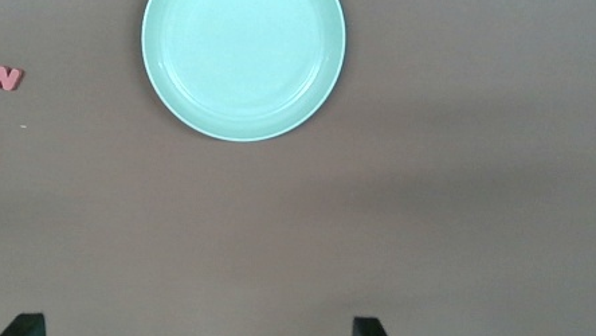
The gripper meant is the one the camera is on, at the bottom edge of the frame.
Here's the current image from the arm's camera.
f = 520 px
How should I move — left/right, up/down — so the gripper aims at the blue plate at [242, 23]? (in metres) Answer: 0.02 right and 0.13 up
Going 0.82 m along the direction the fingers point: short of the blue plate still? Answer yes or no. Answer: no
